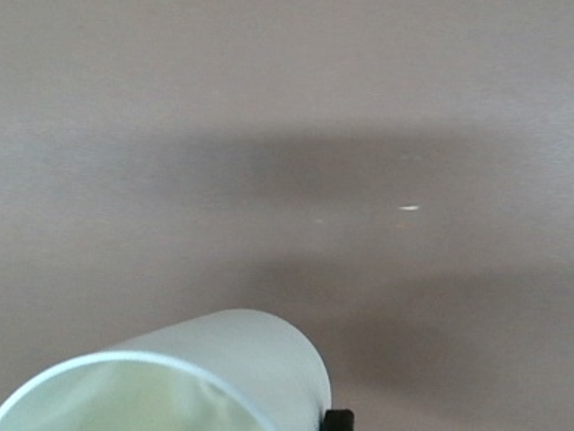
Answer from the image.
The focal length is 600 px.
what is distance of the surface at 493,290 to the camera about 23.5 centimeters
What's the depth to the surface at 46,190? about 29.4 centimeters
Depth of the surface at 536,289 from the viewer? about 22.9 centimeters
